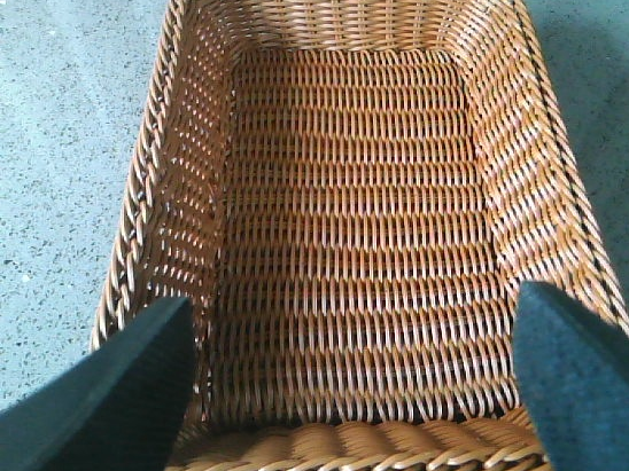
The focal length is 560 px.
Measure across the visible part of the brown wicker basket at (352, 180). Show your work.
Actual size: about 24.0 cm
Edge pixels: (122, 219), (592, 219)
Apparent size = 592 - 122 = 470 px
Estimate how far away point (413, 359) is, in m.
0.303
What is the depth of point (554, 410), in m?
0.093
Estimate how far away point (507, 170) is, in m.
0.353
